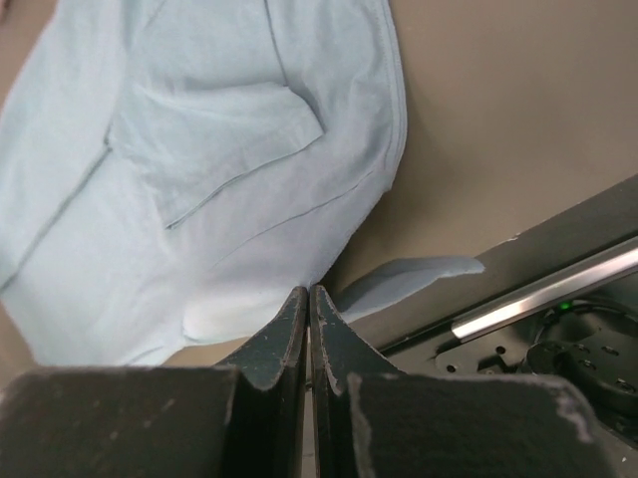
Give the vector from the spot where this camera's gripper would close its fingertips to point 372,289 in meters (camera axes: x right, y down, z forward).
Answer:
(0.031, 0.004, 0.050)

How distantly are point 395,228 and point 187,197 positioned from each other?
0.193 metres

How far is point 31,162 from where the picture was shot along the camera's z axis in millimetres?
459

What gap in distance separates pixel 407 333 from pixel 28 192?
478mm

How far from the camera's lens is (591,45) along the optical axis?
0.223 meters

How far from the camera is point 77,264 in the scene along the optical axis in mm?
466

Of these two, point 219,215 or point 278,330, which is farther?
point 219,215

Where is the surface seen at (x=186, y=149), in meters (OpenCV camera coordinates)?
(-0.114, -0.080, 0.337)

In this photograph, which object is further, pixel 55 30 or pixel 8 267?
pixel 8 267

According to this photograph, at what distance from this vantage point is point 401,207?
0.293 metres

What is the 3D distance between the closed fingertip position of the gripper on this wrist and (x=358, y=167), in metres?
0.157

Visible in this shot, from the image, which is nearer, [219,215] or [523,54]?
[523,54]

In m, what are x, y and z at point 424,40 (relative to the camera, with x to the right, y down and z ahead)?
(0.069, -0.134, 0.256)

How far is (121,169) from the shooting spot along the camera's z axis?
1.269 feet

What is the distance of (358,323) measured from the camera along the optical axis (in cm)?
33.3

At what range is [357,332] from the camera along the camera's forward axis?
1.105ft

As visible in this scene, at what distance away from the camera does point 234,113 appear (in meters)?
0.312

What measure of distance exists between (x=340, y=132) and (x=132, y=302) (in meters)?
0.319

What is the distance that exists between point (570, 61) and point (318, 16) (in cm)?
16.3

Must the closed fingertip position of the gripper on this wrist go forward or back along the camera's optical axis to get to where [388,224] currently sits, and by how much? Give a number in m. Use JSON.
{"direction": "forward", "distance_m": 0.151}

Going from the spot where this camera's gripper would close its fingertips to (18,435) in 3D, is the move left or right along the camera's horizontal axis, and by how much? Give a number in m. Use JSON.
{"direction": "left", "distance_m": 0.020}

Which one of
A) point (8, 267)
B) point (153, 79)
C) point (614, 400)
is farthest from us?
point (8, 267)

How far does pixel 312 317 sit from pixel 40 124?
0.473 m

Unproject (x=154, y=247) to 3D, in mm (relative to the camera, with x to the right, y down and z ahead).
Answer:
(-171, 5, 404)

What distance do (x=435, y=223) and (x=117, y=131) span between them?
314 millimetres

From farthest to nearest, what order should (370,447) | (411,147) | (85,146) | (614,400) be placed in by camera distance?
1. (85,146)
2. (411,147)
3. (614,400)
4. (370,447)

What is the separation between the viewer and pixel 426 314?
306 mm
